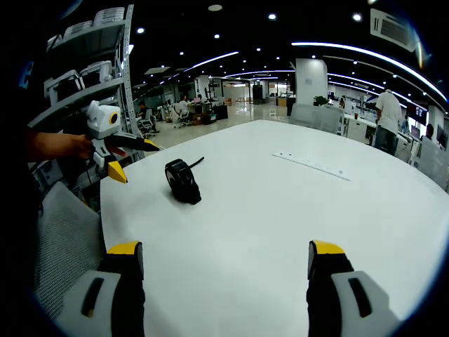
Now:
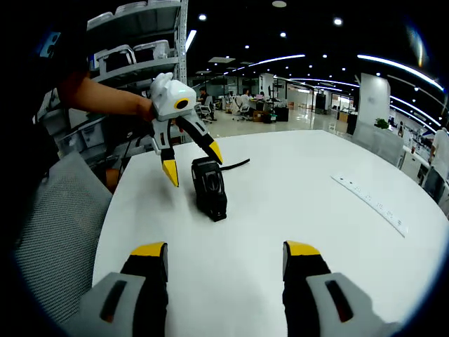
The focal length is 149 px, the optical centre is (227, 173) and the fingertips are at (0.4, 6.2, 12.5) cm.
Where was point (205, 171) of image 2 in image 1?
[178, 169]
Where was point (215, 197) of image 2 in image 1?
[190, 186]
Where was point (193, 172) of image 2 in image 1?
[169, 172]
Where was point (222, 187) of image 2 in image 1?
[193, 178]
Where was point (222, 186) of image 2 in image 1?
[193, 177]
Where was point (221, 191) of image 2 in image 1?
[192, 181]
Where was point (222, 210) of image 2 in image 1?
[197, 194]
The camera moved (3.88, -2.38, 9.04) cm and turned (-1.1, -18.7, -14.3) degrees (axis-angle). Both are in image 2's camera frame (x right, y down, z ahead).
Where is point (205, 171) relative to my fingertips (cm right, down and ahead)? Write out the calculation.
Match in image 1: (178, 169)
Lens distortion: small
Corrected for the turn = (178, 169) rotated by (1.1, 18.7, 14.3) degrees = (230, 161)
Disparity in x = 230 - 205 = 25 px
Pixels from centre = 230 - 227 = 3 px
Depth = (focal length * move right - pixels from centre * move ahead) / disparity = (149 * 3.88 - 3 * 9.04) / 25 = (578.12 - 27.12) / 25 = 551 / 25 = 22.0 cm
Right of the camera ≈ -3.4 cm
Down from the camera ≈ -0.3 cm
Offset = (right, down, depth) - fingertips = (-3.4, -0.3, 22.0) - (0.4, 6.2, 12.5) = (-3.8, -6.5, 9.5) cm
Would the fingertips close on that exact spot? no
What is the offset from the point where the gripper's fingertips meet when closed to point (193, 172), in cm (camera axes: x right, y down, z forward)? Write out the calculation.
Match in image 1: (169, 172)
Lens distortion: too large to triangulate
Depth by eye ≈ 24.9 cm
Right of the camera = (x - centre x) * depth / focal length = (193 - 227) * 24.9 / 149 = -5.7 cm
Down from the camera = (y - centre y) * depth / focal length = (172 - 173) * 24.9 / 149 = -0.2 cm
Offset = (right, down, depth) - fingertips = (-5.7, -0.2, 24.9) - (0.4, 6.2, 12.5) = (-6.1, -6.4, 12.4) cm
Would the fingertips close on that exact spot? no
